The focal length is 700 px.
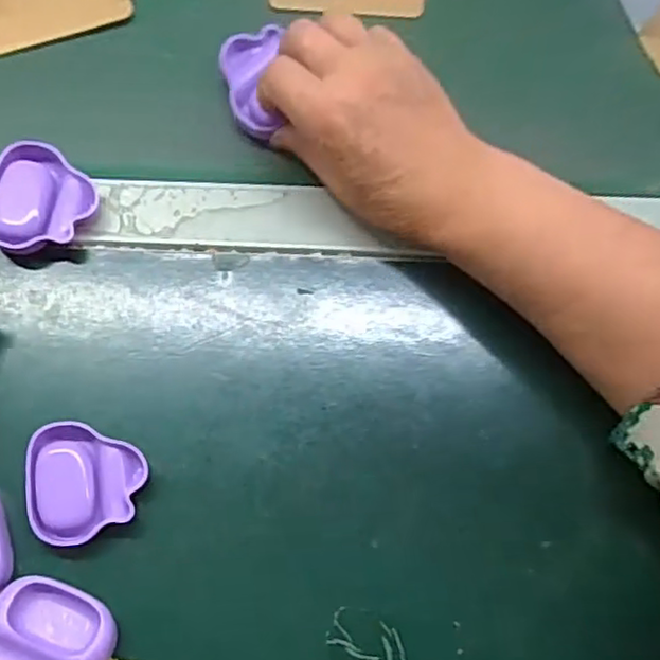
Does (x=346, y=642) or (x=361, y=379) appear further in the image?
(x=361, y=379)

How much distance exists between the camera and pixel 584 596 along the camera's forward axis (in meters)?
0.36

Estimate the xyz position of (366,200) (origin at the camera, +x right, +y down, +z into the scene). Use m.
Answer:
(0.017, -0.065, 0.387)

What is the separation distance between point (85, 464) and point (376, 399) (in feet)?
0.53

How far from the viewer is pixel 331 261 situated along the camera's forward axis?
1.343 feet

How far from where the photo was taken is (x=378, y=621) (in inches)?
13.82

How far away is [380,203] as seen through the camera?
38.4 cm

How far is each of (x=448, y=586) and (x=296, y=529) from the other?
3.33 inches

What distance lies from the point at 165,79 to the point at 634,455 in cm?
34.1

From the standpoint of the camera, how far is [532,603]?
358 millimetres

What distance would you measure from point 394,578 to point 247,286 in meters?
0.18

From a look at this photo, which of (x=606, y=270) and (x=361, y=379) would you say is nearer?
(x=606, y=270)

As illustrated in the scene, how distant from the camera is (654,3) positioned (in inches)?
17.65

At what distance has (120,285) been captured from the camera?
396mm

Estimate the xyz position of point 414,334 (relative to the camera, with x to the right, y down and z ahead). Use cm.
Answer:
(4.5, 0.4, 39.9)

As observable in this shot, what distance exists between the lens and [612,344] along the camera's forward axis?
35.4cm

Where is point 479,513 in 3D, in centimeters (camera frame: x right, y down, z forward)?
(7.9, 9.9, 37.6)

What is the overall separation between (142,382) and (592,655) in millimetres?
270

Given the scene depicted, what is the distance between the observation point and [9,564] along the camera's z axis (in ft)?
1.10

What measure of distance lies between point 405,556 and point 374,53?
9.99 inches
